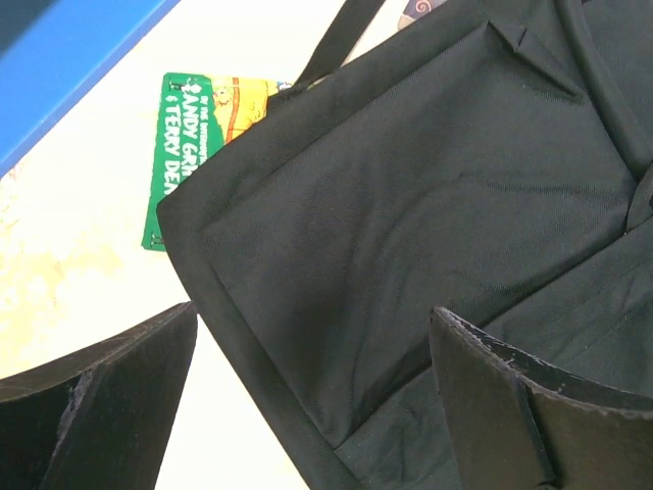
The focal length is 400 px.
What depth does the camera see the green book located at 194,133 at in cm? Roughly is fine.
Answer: About 28 centimeters
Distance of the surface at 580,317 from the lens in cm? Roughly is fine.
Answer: About 23 centimeters
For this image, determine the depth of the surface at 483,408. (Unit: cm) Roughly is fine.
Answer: About 9 centimeters
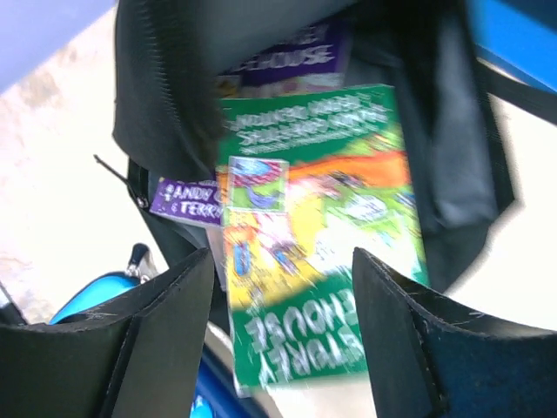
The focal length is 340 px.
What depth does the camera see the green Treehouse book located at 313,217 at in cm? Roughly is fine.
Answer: About 24 centimeters
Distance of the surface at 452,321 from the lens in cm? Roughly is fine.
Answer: About 7 centimeters
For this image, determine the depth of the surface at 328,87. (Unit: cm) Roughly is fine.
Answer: About 28 centimeters
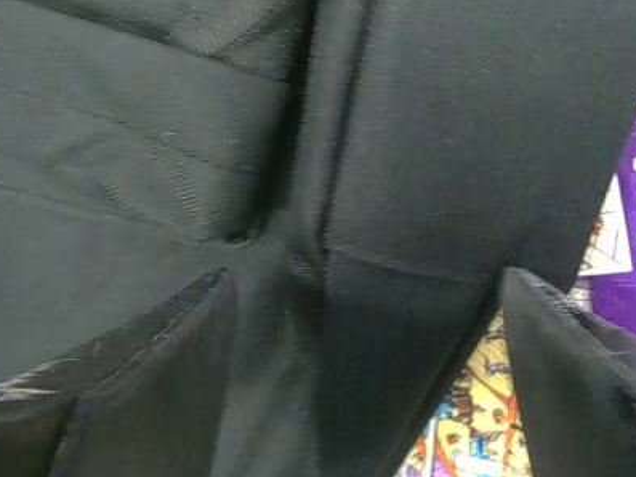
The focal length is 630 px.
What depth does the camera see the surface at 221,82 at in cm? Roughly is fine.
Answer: About 14 centimeters
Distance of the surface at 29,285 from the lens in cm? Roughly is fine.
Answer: About 19 centimeters
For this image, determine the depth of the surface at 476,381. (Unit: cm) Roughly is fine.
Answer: About 17 centimeters
